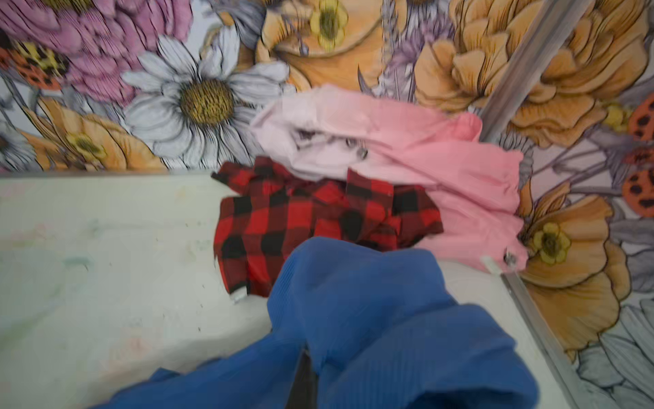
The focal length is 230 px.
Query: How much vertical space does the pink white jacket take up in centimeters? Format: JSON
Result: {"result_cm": 17.5}
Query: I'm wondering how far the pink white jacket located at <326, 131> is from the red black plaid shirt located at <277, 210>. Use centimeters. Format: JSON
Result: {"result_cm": 13.4}
